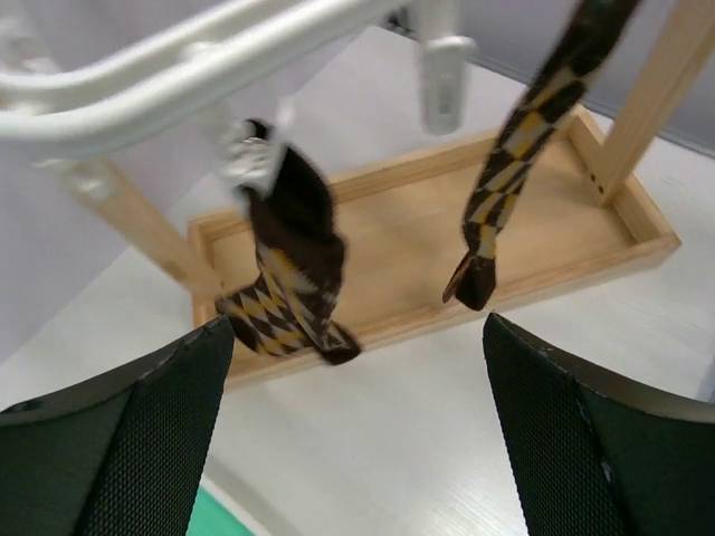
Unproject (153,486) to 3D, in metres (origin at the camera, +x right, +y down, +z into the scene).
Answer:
(-0.044, 0.046, 0.092)

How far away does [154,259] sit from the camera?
16.89 inches

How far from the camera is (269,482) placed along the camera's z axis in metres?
0.477

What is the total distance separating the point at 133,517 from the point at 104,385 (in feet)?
0.087

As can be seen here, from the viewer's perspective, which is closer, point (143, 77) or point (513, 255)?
point (143, 77)

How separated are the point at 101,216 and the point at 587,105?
0.691m

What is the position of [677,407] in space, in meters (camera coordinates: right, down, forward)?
(0.052, 0.022, 0.071)

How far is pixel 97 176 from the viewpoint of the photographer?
0.342m

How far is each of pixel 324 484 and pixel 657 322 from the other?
1.382 ft

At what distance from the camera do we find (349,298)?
1.831 feet

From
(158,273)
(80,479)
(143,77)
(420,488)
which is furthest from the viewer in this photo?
(158,273)

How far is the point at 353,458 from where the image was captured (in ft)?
1.567

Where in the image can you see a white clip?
(251, 156)

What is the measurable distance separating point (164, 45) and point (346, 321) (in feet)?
1.448

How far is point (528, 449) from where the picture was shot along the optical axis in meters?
0.109

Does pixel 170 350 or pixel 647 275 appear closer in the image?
pixel 170 350

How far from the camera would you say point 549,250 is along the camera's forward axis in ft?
1.811

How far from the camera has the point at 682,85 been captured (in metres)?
0.392
